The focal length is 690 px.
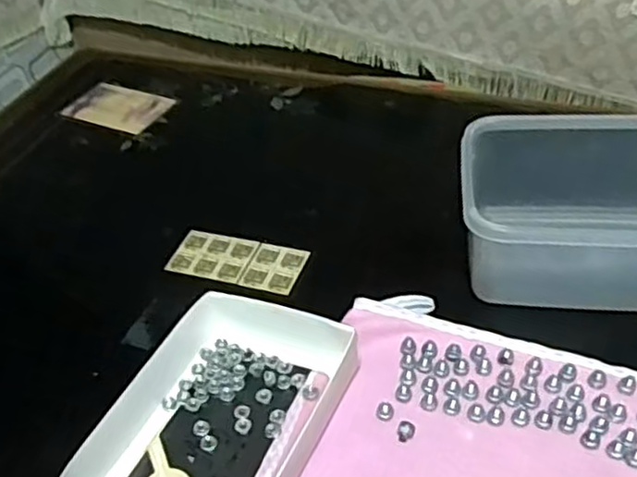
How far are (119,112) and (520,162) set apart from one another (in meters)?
0.47

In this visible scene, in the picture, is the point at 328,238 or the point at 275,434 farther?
the point at 328,238

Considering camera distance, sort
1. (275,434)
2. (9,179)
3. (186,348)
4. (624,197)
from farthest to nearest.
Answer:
(9,179) → (624,197) → (186,348) → (275,434)

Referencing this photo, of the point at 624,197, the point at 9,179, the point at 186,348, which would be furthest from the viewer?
the point at 9,179

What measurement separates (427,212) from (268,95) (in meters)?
0.31

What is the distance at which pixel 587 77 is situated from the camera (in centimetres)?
123.3

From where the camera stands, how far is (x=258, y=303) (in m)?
0.55

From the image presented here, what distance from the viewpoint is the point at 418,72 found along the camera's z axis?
4.390 ft

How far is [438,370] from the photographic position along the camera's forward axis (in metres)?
0.53

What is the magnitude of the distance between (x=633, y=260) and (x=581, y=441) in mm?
191

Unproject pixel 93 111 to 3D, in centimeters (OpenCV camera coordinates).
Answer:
(-27.2, -14.7, 85.7)

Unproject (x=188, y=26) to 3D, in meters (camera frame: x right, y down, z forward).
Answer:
(-0.262, -0.406, 1.449)

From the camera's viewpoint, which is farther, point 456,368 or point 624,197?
point 624,197

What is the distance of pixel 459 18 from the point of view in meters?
1.27

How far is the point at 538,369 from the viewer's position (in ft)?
1.71

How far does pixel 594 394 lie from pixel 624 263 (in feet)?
0.47

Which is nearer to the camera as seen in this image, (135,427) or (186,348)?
(135,427)

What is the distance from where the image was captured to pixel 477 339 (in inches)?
21.48

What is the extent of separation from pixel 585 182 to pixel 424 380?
262 mm

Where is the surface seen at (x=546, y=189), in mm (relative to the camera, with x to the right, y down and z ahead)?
(208, -39, 664)

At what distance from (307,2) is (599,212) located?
83.3 cm

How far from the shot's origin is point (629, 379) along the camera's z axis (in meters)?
0.50

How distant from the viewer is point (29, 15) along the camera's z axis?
146.3 cm
